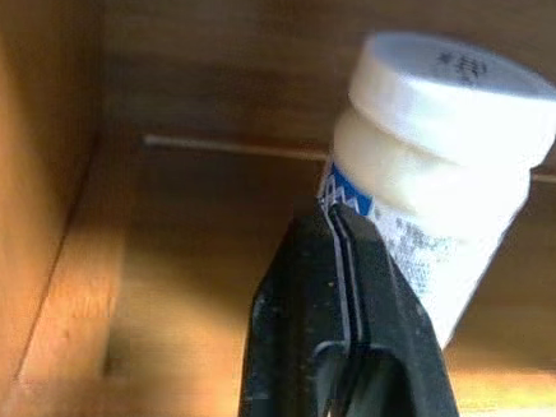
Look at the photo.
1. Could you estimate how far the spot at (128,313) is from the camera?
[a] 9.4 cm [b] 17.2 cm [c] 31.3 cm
b
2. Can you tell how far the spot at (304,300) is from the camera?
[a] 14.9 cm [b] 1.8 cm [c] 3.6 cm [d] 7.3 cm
d
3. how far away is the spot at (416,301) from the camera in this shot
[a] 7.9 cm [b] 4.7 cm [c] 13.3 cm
a
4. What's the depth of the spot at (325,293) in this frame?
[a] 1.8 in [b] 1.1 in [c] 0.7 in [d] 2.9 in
d
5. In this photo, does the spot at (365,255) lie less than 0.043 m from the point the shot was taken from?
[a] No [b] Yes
a
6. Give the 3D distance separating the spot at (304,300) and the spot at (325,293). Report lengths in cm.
0.4 cm
